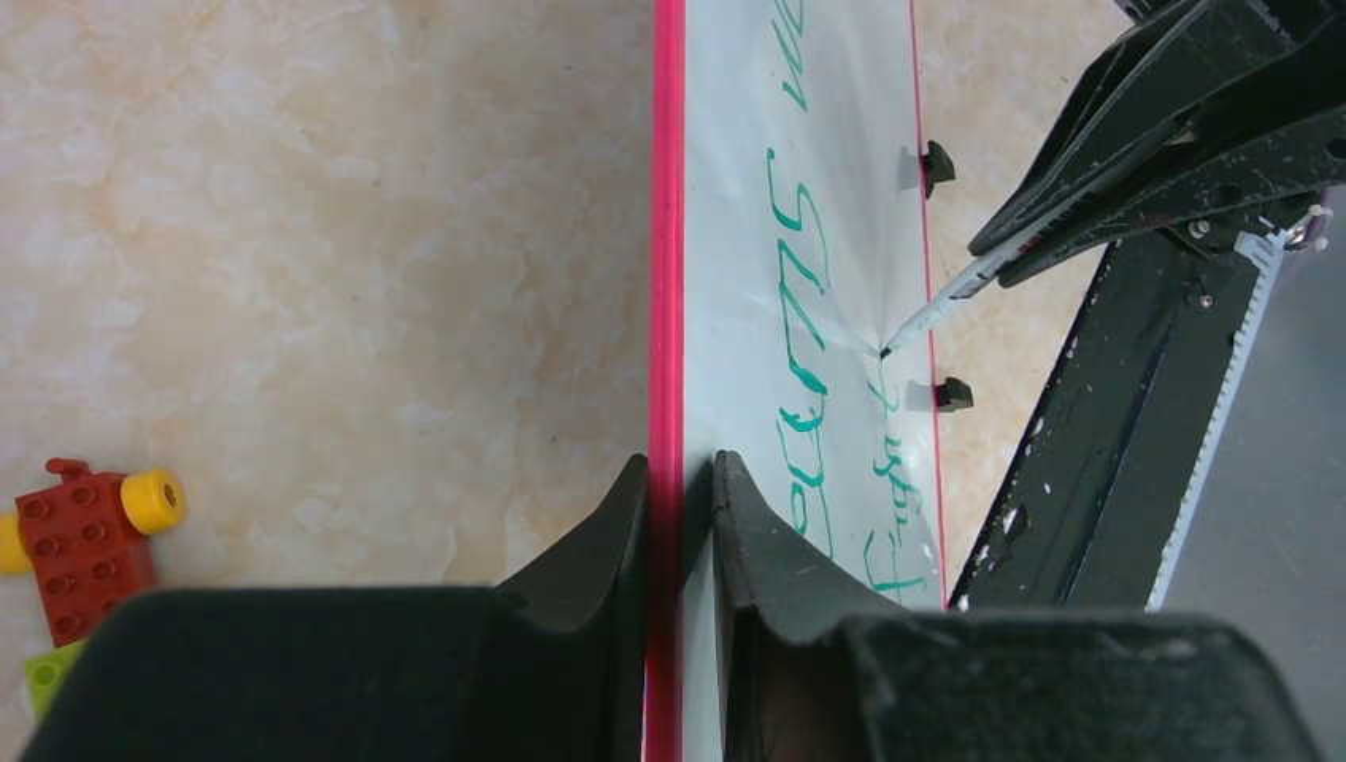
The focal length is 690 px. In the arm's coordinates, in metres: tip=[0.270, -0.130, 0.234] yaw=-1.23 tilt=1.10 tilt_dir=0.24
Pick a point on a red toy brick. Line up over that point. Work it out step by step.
Red toy brick: pixel (86, 546)
Going straight down, the gripper lands at: (685, 470)
Offset right in the picture ≈ -0.211 m
Offset up in the picture ≈ -0.020 m
Picture right, in the arm's axes = (cos(yaw), sin(yaw)) = (cos(-1.23), sin(-1.23)) = (0.334, -0.942)
Picture up, in the arm's axes = (-sin(yaw), cos(yaw)) = (0.942, 0.334)
Move = offset right * picture right + offset up * picture up = -0.211 * (0.334, -0.942) + (-0.020) * (0.942, 0.334) = (-0.089, 0.192) m
Target = tip + move = (0.270, -0.130) + (-0.089, 0.192) = (0.181, 0.062) m
Distance to move = sqrt((-0.089)^2 + 0.192^2) = 0.212 m
Already lined up (within 0.02 m)? 0.212 >= 0.02, so no
